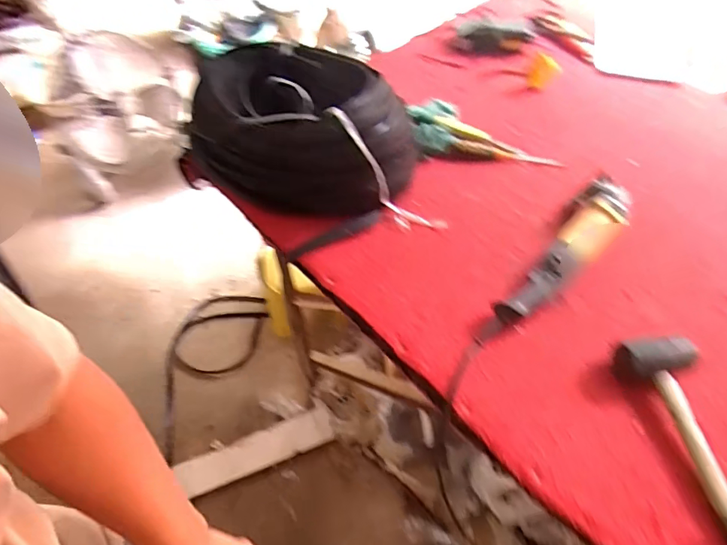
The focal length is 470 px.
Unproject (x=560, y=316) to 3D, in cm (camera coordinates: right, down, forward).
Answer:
(30.5, 6.8, 72.3)

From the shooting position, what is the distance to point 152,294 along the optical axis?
176.0cm

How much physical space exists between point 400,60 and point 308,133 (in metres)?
0.541

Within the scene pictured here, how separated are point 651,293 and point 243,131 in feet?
2.390

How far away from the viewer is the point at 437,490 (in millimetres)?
1143

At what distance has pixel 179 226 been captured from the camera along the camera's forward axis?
75.66 inches

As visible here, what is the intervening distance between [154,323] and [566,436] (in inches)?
59.08

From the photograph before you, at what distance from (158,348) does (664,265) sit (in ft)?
5.013

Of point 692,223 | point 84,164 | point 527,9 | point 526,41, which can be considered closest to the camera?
point 692,223

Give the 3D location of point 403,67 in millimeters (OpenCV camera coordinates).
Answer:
(102, -527, 1196)

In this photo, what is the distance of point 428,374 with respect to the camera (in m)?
0.684

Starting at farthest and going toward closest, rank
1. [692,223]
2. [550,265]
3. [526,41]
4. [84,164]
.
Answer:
[84,164] > [526,41] > [692,223] > [550,265]

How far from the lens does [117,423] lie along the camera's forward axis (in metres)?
0.419

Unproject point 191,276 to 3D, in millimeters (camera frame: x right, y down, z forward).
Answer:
(-663, 15, 1798)

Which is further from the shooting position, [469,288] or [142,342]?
[142,342]

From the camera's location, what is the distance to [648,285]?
0.746m

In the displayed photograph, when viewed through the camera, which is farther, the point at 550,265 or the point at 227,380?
the point at 227,380

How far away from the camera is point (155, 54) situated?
2013mm

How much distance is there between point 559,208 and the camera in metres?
0.875

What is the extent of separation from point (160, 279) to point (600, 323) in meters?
1.571

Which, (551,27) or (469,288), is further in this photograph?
(551,27)

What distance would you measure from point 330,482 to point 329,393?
257mm

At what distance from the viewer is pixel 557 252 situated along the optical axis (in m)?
0.761
